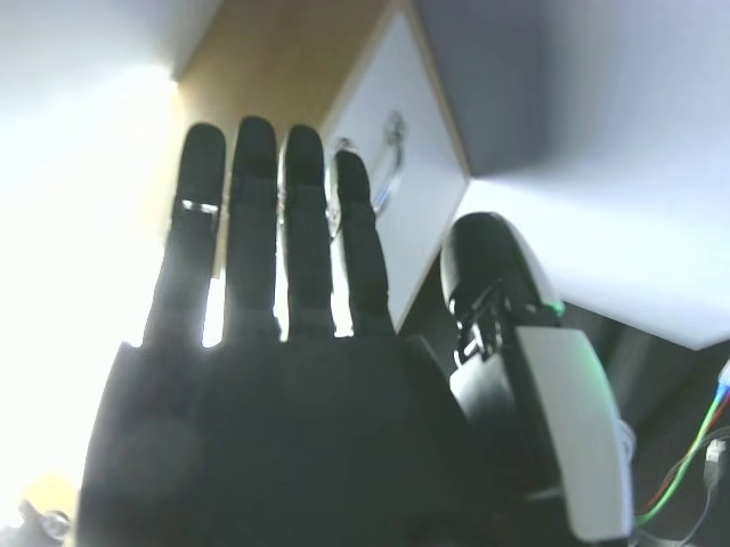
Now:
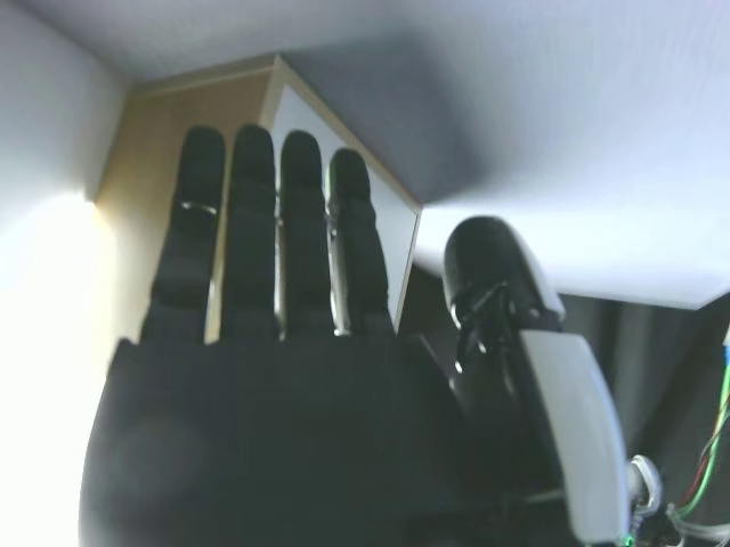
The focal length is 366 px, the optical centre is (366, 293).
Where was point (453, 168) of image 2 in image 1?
[519, 142]
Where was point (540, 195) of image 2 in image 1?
[591, 189]
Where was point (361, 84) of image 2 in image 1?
[463, 34]
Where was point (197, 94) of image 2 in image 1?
[304, 5]
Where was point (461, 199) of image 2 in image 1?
[513, 179]
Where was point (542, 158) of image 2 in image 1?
[607, 151]
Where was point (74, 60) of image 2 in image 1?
out of view
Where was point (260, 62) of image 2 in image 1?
out of view
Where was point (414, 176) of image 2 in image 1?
[478, 142]
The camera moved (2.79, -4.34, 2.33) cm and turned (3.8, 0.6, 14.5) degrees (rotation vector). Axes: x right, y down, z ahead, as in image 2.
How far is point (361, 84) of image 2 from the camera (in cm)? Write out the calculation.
In image 1: (463, 34)
Lens distortion: too large to triangulate
Depth ≈ 28.8 cm
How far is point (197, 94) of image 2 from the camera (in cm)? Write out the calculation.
In image 1: (304, 5)
Lens distortion: too large to triangulate
Depth ≈ 31.6 cm
